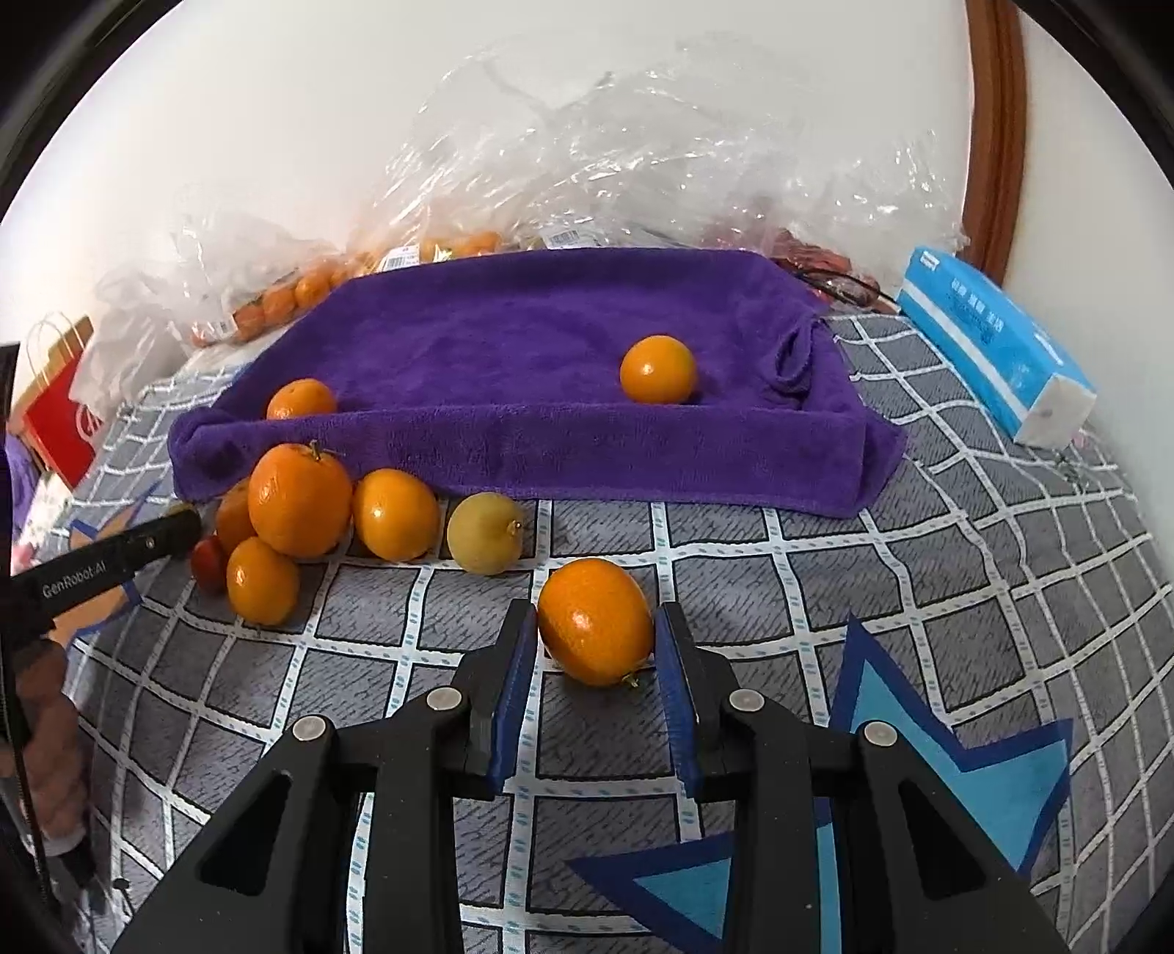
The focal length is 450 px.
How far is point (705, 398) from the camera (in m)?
0.202
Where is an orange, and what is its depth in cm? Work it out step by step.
Location: (593, 610)
Edges: (566, 564), (623, 677)
Apparent size = √((623 − 566)² + (677 − 564)²) = 127 px
Actual size ≈ 3.1 cm
Distance = focal length × actual size / apparent size = 450 × 3.1 / 127 = 11.0 cm
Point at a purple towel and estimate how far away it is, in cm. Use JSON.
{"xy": [470, 376], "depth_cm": 23.4}
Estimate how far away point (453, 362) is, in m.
0.245
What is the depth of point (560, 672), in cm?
12.5
